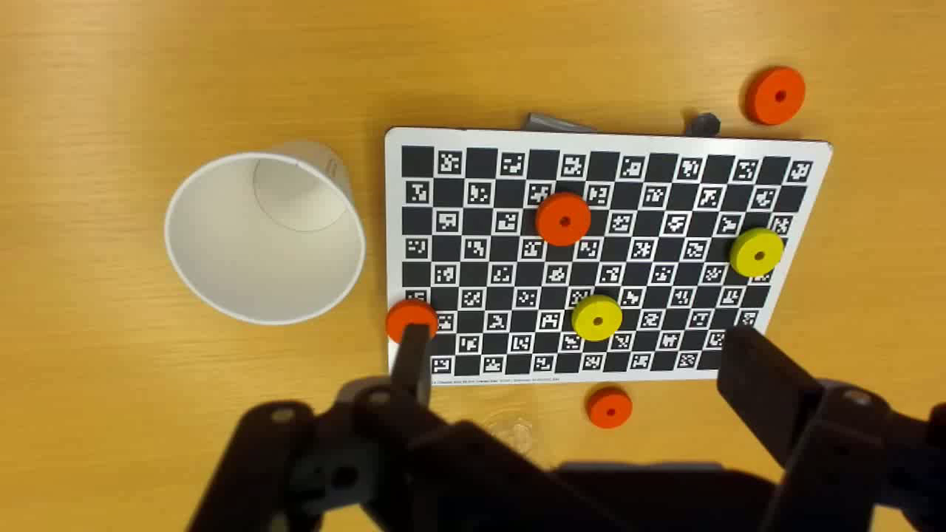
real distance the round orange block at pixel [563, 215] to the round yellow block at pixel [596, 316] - 9 centimeters
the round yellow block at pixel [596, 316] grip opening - 4 centimeters
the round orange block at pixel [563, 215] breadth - 4 centimeters
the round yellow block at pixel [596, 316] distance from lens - 40 centimeters
